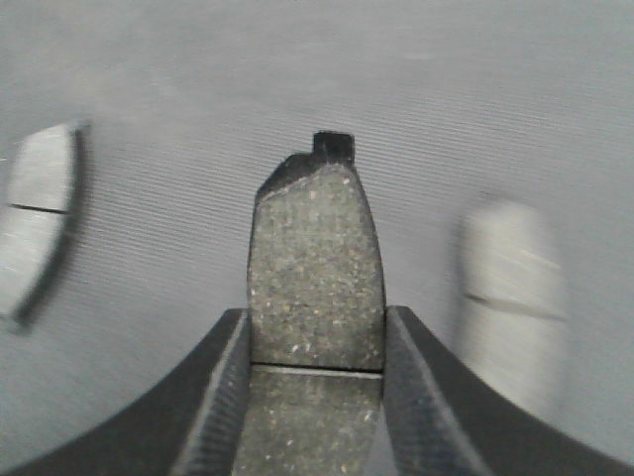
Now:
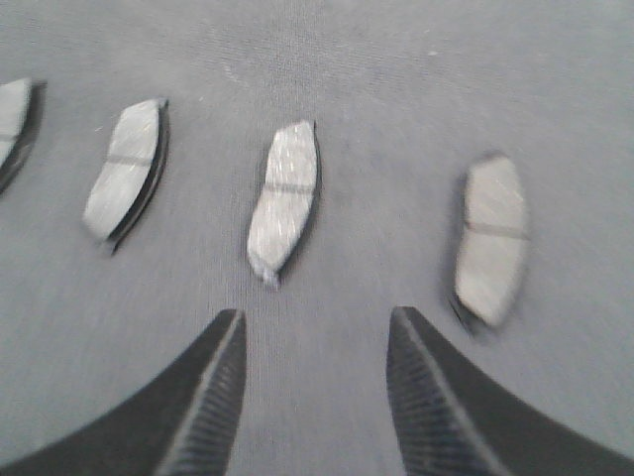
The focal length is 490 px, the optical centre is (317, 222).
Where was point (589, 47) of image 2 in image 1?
[623, 48]
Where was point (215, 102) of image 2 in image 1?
[149, 123]
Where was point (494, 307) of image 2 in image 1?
hidden
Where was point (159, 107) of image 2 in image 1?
[75, 133]
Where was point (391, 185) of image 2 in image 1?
hidden
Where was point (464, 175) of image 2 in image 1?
[467, 221]
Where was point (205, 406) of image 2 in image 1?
on the gripper
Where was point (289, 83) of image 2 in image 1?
[244, 98]
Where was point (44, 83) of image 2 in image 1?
out of view
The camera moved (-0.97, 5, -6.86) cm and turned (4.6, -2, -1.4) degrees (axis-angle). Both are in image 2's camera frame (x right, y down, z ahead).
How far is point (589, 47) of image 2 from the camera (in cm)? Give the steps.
Match in image 1: (623, 48)
Lens distortion: small
With the camera's turn undone = (623, 48) rotated by (-4.6, 2, 1.4) degrees = (643, 95)
Disparity in x = 643 - 589 = 54 px
Pixels from centre = 643 - 317 = 326 px
Depth = (focal length × move right - pixels from centre × move ahead) / disparity = (490 × (-0.97) - 326 × (-6.86)) / 54 = (-475.3 - (-2236.36)) / 54 = 1761.06 / 54 = 32.6 cm
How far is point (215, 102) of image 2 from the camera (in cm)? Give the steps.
Match in image 1: (149, 123)
Lens distortion: small
With the camera's turn undone = (149, 123) rotated by (-4.6, 2, 1.4) degrees = (172, 160)
Disparity in y = 160 - 102 = 58 px
Pixels from centre = 160 - 222 = -62 px
Depth = (focal length × move down - pixels from centre × move ahead) / disparity = (490 × 5 - (-62) × (-6.86)) / 58 = (2450 - 425.32) / 58 = 2024.68 / 58 = 34.9 cm
